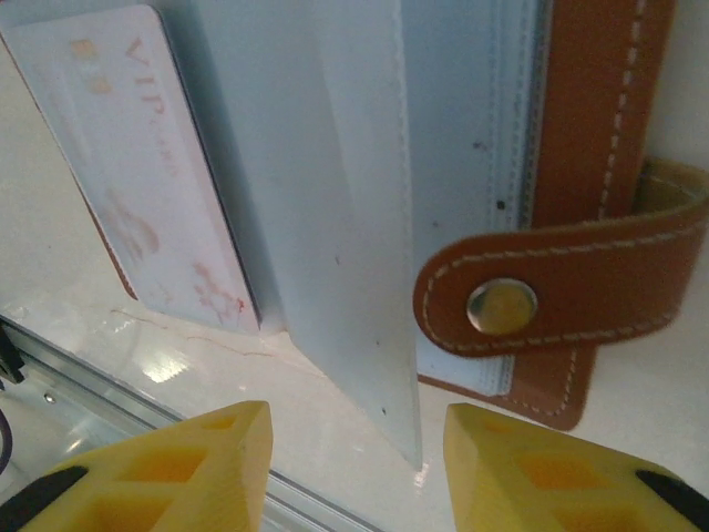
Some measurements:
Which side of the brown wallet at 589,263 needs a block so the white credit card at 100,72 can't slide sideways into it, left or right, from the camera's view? Left.
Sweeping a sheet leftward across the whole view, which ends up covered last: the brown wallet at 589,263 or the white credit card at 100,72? The white credit card.
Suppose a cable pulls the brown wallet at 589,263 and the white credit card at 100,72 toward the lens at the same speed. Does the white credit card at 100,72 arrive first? No.
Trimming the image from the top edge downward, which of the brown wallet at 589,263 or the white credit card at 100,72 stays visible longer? The brown wallet.
